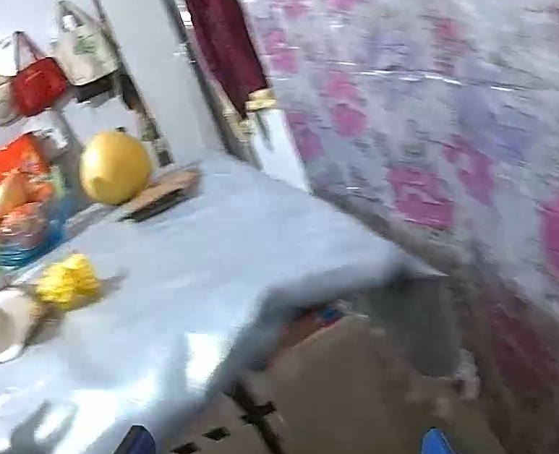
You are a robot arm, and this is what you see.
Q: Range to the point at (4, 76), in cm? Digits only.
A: 219.7
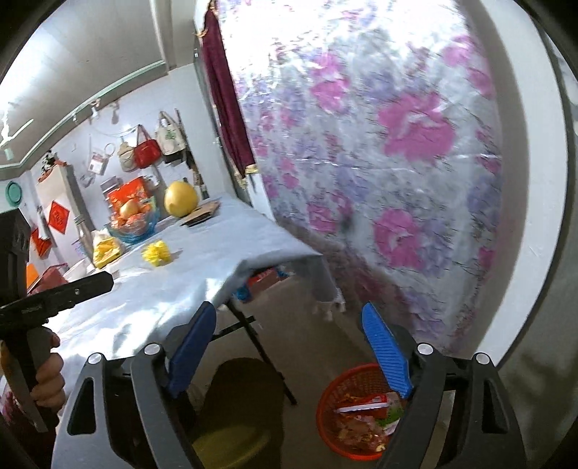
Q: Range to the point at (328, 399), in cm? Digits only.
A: 36.3
